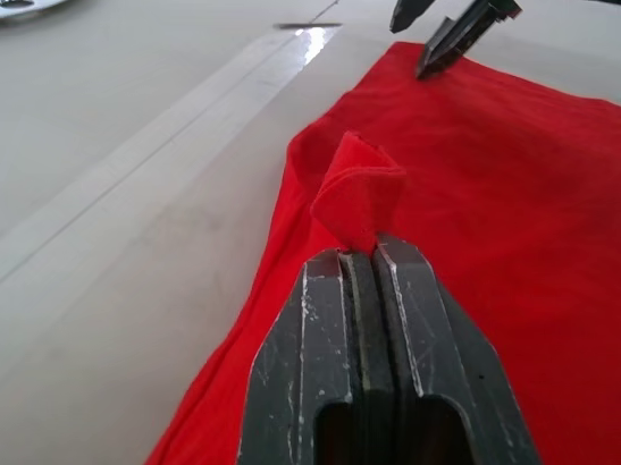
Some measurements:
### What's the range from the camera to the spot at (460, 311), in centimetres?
6.6

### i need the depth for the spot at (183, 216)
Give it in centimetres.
23.5

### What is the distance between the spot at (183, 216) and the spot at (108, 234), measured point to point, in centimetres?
3.7

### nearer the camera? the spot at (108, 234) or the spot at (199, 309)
spot at (199, 309)

